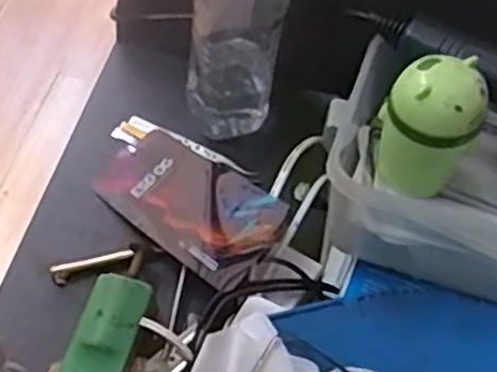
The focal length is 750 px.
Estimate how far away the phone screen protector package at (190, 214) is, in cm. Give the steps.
Edge pixels: (112, 134), (271, 247)
Real size ~ 14.6 cm
Size in pixels = sqrt((271 - 112)**2 + (247 - 134)**2) = 195 px
Distance from the camera = focal length * real size / size in pixels = 750 * 14.6 / 195 = 56.2 cm
